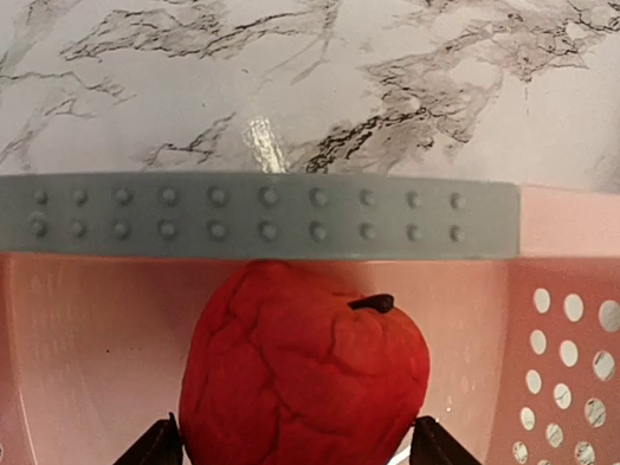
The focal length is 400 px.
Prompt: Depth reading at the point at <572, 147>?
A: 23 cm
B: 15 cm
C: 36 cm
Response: B: 15 cm

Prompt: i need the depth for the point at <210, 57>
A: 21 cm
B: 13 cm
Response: B: 13 cm

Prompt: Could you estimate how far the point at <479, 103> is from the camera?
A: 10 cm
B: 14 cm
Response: B: 14 cm

